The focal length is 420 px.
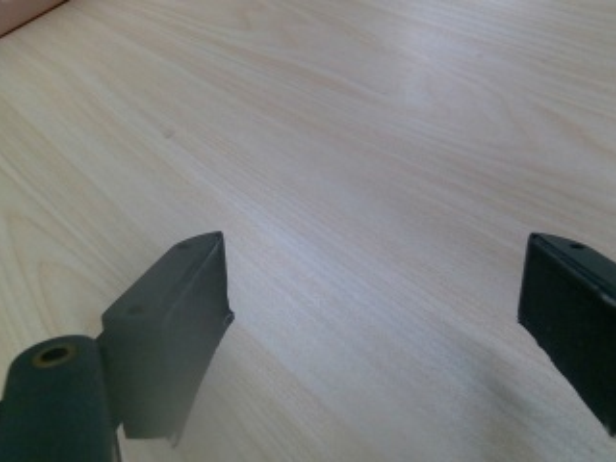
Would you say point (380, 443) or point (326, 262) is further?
point (326, 262)

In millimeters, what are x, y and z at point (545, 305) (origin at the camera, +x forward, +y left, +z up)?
(85, -50, -16)

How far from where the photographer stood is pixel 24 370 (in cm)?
6.0

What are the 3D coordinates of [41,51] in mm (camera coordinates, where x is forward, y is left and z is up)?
(298, 182, 124)

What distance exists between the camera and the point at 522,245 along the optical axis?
0.142 metres

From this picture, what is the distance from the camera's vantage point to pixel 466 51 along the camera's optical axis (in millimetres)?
207

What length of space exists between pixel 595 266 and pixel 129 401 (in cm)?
8.6

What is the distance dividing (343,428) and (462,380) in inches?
1.51

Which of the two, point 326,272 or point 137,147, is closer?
point 326,272

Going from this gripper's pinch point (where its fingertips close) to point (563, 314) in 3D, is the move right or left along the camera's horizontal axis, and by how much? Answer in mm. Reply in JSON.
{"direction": "right", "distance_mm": 34}

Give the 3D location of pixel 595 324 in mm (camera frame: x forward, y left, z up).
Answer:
(69, -50, -16)

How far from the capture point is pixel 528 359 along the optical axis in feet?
0.399

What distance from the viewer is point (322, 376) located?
13.3cm

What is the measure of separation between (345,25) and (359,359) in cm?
19.3

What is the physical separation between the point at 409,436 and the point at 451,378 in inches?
0.83

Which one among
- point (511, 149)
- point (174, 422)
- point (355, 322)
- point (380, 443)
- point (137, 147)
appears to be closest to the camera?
point (174, 422)

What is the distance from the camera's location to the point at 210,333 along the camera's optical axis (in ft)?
0.303

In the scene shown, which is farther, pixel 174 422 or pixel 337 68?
pixel 337 68

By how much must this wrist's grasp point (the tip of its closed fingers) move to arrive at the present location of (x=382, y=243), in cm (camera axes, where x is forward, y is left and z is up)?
(4.4, -1.1, 0.2)

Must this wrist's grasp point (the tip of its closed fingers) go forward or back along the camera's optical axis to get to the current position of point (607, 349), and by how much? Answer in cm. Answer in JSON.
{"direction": "back", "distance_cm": 4.5}

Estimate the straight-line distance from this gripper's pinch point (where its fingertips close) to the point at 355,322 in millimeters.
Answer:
38

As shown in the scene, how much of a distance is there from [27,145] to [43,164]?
0.078 ft

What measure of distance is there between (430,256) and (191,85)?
16.8 centimetres

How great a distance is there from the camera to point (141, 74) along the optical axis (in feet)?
0.836

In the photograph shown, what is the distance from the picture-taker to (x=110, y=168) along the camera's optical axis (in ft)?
0.694

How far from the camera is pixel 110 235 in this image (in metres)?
0.186

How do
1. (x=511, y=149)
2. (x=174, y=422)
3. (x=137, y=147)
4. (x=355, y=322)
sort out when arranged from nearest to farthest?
(x=174, y=422), (x=355, y=322), (x=511, y=149), (x=137, y=147)
